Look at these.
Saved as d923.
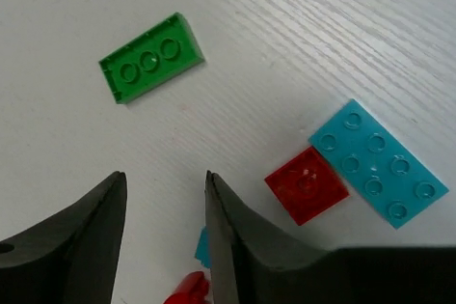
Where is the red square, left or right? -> Right.
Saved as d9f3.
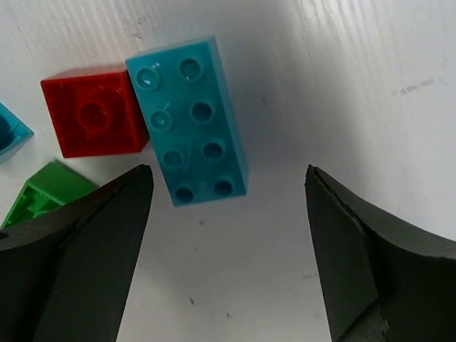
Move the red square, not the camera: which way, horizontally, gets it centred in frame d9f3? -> Right.
